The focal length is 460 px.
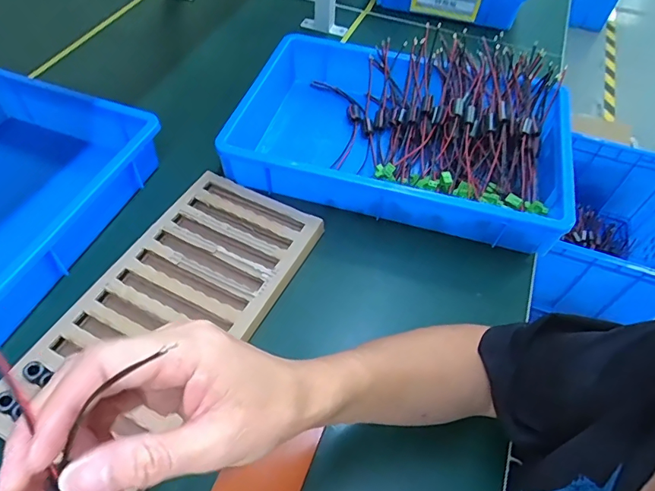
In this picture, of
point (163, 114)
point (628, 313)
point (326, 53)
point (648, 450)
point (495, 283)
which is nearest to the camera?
point (648, 450)

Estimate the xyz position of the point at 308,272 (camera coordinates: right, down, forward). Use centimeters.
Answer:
(-2.2, 3.2, 55.2)

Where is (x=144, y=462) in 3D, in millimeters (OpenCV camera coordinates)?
(-79, 94, 202)

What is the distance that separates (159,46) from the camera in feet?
2.655

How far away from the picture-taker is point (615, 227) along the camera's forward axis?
1251mm

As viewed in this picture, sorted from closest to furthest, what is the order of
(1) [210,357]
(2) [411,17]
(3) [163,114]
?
(1) [210,357] < (3) [163,114] < (2) [411,17]

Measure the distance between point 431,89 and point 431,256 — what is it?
0.887ft

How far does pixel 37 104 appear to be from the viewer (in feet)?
2.114

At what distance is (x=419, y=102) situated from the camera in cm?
68.6

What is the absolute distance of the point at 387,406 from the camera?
0.331 m

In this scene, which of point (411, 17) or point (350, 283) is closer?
point (350, 283)

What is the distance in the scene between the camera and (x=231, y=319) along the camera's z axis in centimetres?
49.0

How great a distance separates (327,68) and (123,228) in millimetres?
430

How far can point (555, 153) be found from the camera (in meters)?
0.667

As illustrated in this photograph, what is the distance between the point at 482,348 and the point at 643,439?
12.9 centimetres

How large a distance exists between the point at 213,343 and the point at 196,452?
50 millimetres

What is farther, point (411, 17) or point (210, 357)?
point (411, 17)

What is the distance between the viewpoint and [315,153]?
663 millimetres

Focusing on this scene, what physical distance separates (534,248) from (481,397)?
0.255 metres

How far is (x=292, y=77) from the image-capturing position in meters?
0.740

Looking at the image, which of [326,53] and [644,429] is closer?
[644,429]

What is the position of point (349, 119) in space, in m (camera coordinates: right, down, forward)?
(0.034, -0.190, 0.702)

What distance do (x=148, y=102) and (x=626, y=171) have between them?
1144 mm
